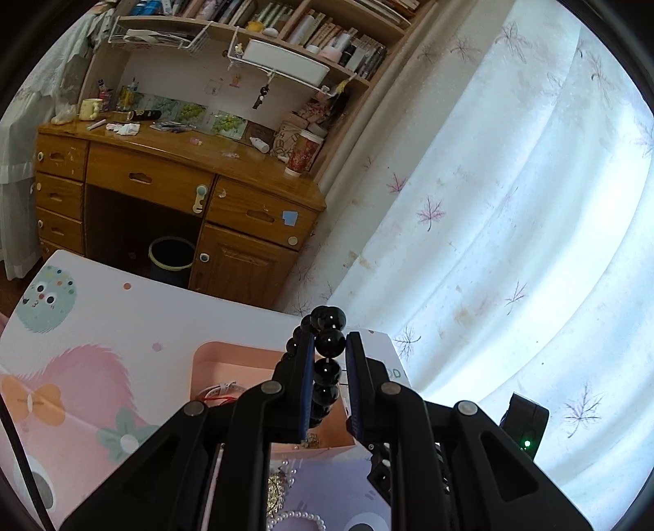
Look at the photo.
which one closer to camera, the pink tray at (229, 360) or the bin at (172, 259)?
The pink tray
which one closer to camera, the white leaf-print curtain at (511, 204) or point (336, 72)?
The white leaf-print curtain at (511, 204)
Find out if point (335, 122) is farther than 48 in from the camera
No
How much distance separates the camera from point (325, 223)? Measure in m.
0.769 m
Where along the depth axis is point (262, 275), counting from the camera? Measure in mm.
873 mm
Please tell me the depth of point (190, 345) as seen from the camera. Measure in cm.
28.4 cm
